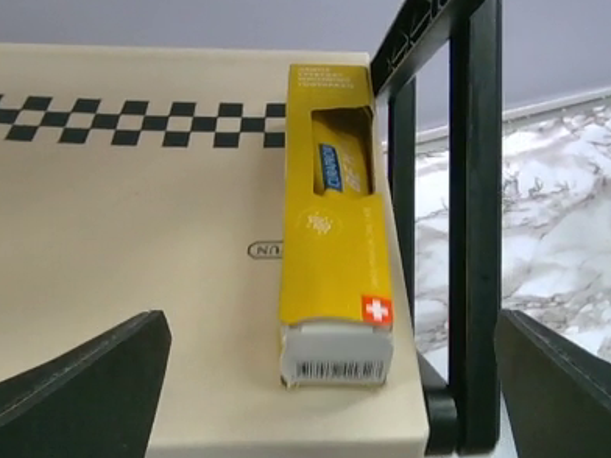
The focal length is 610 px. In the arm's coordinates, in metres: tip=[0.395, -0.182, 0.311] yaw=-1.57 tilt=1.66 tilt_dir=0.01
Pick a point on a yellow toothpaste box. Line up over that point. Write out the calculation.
Yellow toothpaste box: pixel (335, 302)
Where the gripper would land: (317, 441)
Gap right in the image ~ 0.003 m
Gap up in the image ~ 0.027 m
Image right, in the arm's axes = (cos(yaw), sin(yaw)) = (cos(-1.57), sin(-1.57)) = (0.001, -1.000)
Image up, in the arm's axes = (-sin(yaw), cos(yaw)) = (1.000, 0.001)
Move = gap right * image right + gap up * image up = 0.003 * (0.001, -1.000) + 0.027 * (1.000, 0.001) = (0.027, -0.003) m
New position = tip + move = (0.395, -0.182) + (0.027, -0.003) = (0.422, -0.185) m
Distance to move = sqrt(0.027**2 + (-0.003)**2) = 0.027 m
Lined up before the move (within 0.02 m)? 0.027 >= 0.02, so no
